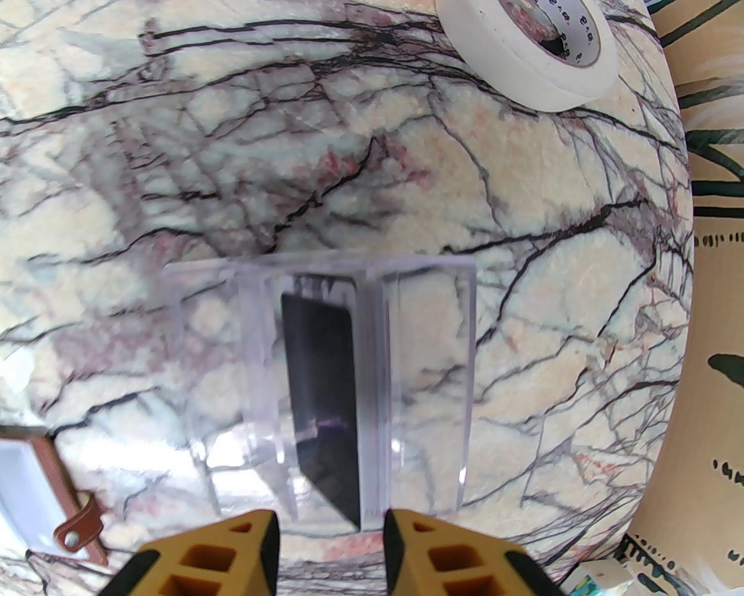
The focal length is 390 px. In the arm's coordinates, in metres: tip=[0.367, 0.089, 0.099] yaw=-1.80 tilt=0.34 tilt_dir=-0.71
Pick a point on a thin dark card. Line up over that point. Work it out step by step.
Thin dark card: pixel (332, 346)
Where the gripper would land: (308, 368)
Error right in the image ~ 0.003 m
Error up in the image ~ 0.027 m
Image right, in the arm's axes = (cos(yaw), sin(yaw)) = (cos(-1.80), sin(-1.80)) = (-0.227, -0.974)
Image up, in the arm's axes = (-sin(yaw), cos(yaw)) = (0.974, -0.227)
Move = error right * image right + error up * image up = 0.003 * (-0.227, -0.974) + 0.027 * (0.974, -0.227) = (0.026, -0.009) m
New position = tip + move = (0.367, 0.089) + (0.026, -0.009) = (0.393, 0.080) m
Distance to move = sqrt(0.026**2 + (-0.009)**2) = 0.028 m
Lined up before the move (within 0.02 m)? 0.028 >= 0.02, so no
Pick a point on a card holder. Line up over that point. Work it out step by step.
Card holder: pixel (42, 516)
Where the gripper would land: (308, 368)
Error right in the image ~ -0.182 m
Error up in the image ~ -0.100 m
Image right, in the arm's axes = (cos(yaw), sin(yaw)) = (cos(-1.80), sin(-1.80)) = (-0.227, -0.974)
Image up, in the arm's axes = (-sin(yaw), cos(yaw)) = (0.974, -0.227)
Move = error right * image right + error up * image up = -0.182 * (-0.227, -0.974) + (-0.100) * (0.974, -0.227) = (-0.056, 0.200) m
New position = tip + move = (0.367, 0.089) + (-0.056, 0.200) = (0.311, 0.289) m
Distance to move = sqrt((-0.056)**2 + 0.200**2) = 0.208 m
Lined up before the move (within 0.02 m)? 0.208 >= 0.02, so no
